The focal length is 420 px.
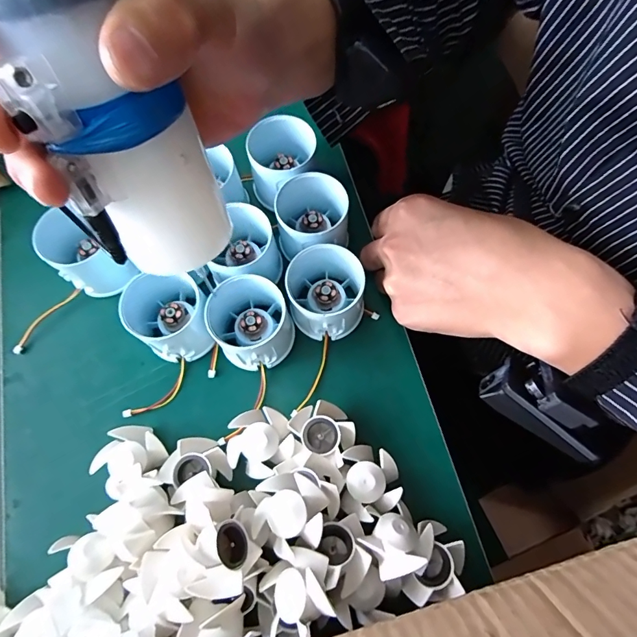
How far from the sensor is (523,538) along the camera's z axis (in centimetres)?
85.1

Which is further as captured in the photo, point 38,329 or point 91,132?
point 38,329

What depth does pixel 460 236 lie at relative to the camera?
0.24 meters

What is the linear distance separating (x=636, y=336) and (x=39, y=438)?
0.38 metres

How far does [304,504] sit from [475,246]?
175 millimetres

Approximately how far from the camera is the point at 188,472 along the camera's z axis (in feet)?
0.89

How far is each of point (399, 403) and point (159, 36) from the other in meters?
0.25

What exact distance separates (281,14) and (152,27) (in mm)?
113

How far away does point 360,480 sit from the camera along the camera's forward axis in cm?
26.0

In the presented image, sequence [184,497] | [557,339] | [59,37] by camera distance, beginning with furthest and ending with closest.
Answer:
[184,497] > [557,339] > [59,37]

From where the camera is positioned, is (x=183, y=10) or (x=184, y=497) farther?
(x=184, y=497)

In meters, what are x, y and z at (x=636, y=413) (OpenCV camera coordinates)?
(0.170, 0.051, 0.223)

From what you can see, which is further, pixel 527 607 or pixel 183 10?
pixel 527 607

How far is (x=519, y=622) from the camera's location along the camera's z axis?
18.6cm

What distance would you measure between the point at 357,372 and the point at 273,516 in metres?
0.11

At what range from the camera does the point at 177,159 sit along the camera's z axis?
0.17 m

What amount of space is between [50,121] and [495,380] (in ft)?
0.83

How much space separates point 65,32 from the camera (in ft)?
0.41

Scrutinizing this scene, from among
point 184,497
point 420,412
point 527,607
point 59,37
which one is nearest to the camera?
point 59,37

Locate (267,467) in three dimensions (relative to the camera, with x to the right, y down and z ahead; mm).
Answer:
(-32, 95, 265)

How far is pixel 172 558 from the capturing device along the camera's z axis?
227mm

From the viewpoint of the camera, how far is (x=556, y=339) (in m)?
0.22

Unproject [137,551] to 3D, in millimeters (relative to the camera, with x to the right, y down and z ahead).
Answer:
(-103, 132, 236)
